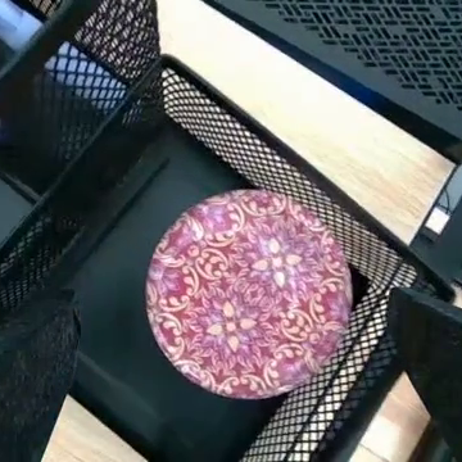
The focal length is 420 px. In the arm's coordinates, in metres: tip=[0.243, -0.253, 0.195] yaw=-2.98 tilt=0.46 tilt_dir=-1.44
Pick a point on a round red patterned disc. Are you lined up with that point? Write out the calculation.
Round red patterned disc: pixel (253, 289)
Where the gripper would land: (232, 301)
Offset right in the picture ≈ 0.007 m
Offset up in the picture ≈ 0.003 m
Picture right, in the arm's axes = (cos(yaw), sin(yaw)) = (cos(-2.98), sin(-2.98)) = (-0.987, -0.161)
Picture up, in the arm's axes = (-sin(yaw), cos(yaw)) = (0.161, -0.987)
Move = offset right · picture right + offset up · picture up = 0.007 · (-0.987, -0.161) + 0.003 · (0.161, -0.987) = (-0.006, -0.004) m
Target = tip + move = (0.243, -0.253) + (-0.006, -0.004) = (0.237, -0.257) m
Length of the move = √((-0.006)² + (-0.004)²) = 0.007 m
Lined up (within 0.02 m)? 0.007 < 0.02, so yes
